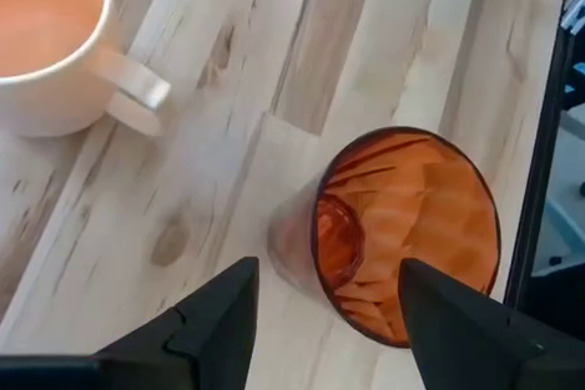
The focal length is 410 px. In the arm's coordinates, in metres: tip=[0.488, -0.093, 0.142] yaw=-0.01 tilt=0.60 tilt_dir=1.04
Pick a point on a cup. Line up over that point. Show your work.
Cup: at (398, 204)
Spot straight below the gripper: (238, 276)
Gap right in the picture ≈ 0.080 m
Gap up in the picture ≈ 0.039 m
Picture right, in the arm's axes = (cos(yaw), sin(yaw)) = (cos(-0.01), sin(-0.01)) = (1.000, -0.010)
Picture up, in the arm's axes = (-sin(yaw), cos(yaw)) = (0.010, 1.000)
Move = gap right · picture right + gap up · picture up = 0.080 · (1.000, -0.010) + 0.039 · (0.010, 1.000) = (0.080, 0.038) m
Goal = tip + move = (0.488, -0.093) + (0.080, 0.038) = (0.568, -0.055) m
Distance to move = √(0.080² + 0.038²) = 0.089 m
Lined up before moving (within 0.02 m)? 0.089 ≥ 0.02, so no
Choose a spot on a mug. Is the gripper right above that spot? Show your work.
Mug: at (6, 40)
Spot straight below the gripper: (238, 276)
Gap right in the picture ≈ -0.136 m
Gap up in the picture ≈ 0.133 m
Picture right, in the arm's axes = (cos(yaw), sin(yaw)) = (cos(-0.01), sin(-0.01)) = (1.000, -0.010)
Picture up, in the arm's axes = (-sin(yaw), cos(yaw)) = (0.010, 1.000)
Move = gap right · picture right + gap up · picture up = -0.136 · (1.000, -0.010) + 0.133 · (0.010, 1.000) = (-0.135, 0.134) m
Goal = tip + move = (0.488, -0.093) + (-0.135, 0.134) = (0.353, 0.041) m
Distance to move = √((-0.135)² + 0.134²) = 0.190 m
Lined up (within 0.02 m)? 0.190 ≥ 0.02, so no
